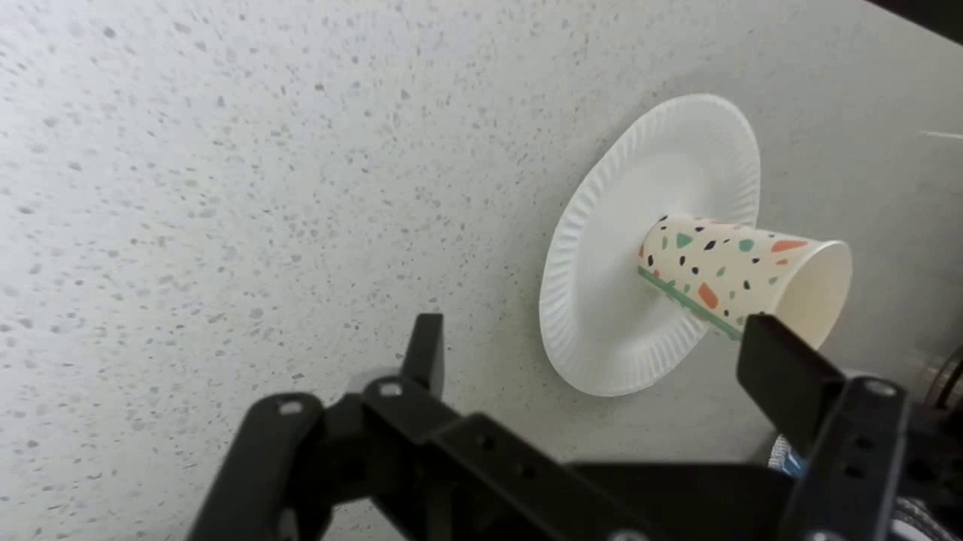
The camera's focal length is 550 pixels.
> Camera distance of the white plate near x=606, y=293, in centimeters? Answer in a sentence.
Seen from the camera, the white plate near x=606, y=293 lies at a depth of 39.8 centimeters.
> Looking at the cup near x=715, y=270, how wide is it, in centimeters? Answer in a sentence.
From the image, the width of the cup near x=715, y=270 is estimated at 7.1 centimeters.
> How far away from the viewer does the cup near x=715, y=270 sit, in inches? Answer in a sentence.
In this image, the depth of the cup near x=715, y=270 is roughly 13.4 inches.
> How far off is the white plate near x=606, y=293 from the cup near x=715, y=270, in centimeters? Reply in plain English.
Straight-line distance, the cup near x=715, y=270 to the white plate near x=606, y=293: 8.1 centimeters.
